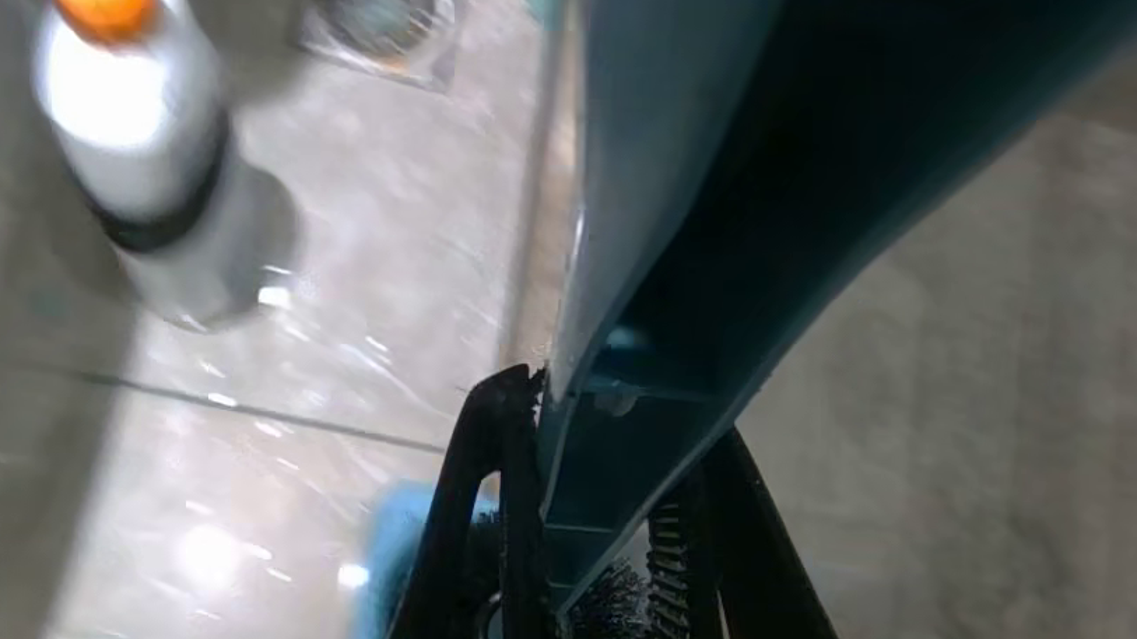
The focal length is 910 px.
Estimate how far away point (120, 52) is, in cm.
30.7
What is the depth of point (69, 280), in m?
0.54
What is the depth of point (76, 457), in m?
0.52
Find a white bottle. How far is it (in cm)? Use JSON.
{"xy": [129, 92], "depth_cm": 31.8}
